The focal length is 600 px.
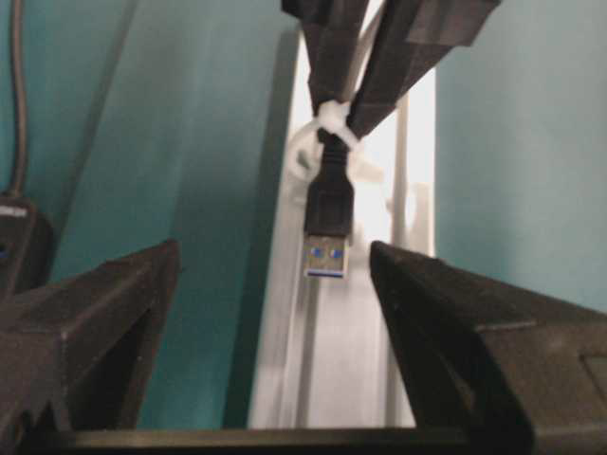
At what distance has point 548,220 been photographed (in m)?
0.26

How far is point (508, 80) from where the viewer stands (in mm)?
291

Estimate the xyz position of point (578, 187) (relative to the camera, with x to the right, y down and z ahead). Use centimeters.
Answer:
(12.7, -1.7, 26.7)

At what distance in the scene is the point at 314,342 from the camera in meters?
0.21

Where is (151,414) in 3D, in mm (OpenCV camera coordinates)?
(-50, 68, 215)

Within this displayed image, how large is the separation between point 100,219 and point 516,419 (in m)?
0.21

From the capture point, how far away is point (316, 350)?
0.684 feet

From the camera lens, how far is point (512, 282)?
0.808ft

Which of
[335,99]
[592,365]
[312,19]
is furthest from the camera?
[335,99]

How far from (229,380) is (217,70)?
145 millimetres

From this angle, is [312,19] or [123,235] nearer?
[312,19]

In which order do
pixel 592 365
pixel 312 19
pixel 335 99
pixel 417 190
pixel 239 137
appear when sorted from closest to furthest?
1. pixel 592 365
2. pixel 312 19
3. pixel 335 99
4. pixel 417 190
5. pixel 239 137

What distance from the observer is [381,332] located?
21.3cm

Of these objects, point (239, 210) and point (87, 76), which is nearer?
point (239, 210)

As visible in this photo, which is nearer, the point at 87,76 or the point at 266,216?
the point at 266,216

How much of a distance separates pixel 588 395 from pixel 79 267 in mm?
207

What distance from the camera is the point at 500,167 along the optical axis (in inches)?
10.63

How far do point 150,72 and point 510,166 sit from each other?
171 millimetres

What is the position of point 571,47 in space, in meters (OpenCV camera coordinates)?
(0.141, -0.089, 0.302)

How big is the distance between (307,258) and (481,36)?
192 millimetres

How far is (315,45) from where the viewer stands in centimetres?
16.1

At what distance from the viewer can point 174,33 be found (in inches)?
11.58

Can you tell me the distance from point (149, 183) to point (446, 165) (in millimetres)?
130
